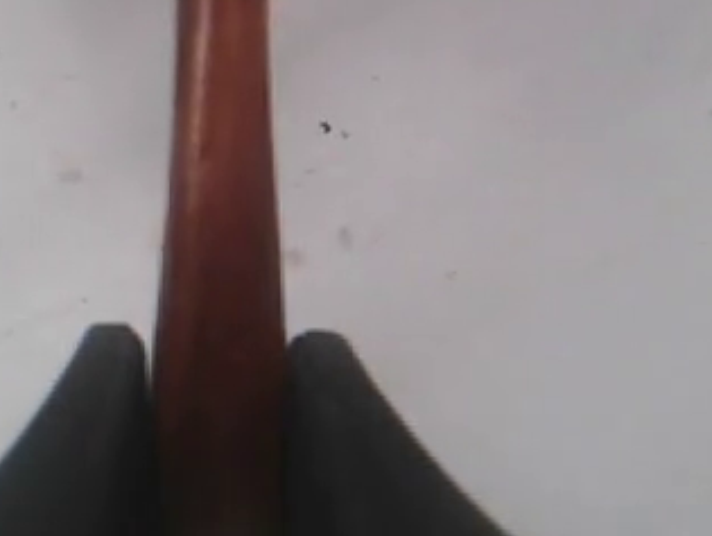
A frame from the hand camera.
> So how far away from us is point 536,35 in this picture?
Close to 23.2cm.
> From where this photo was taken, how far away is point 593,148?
25.9cm or so.
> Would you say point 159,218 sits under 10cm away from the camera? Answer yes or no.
no
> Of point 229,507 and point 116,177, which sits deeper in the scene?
I'd go with point 116,177.
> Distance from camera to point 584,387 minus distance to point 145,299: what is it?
It's 8.3cm deeper.
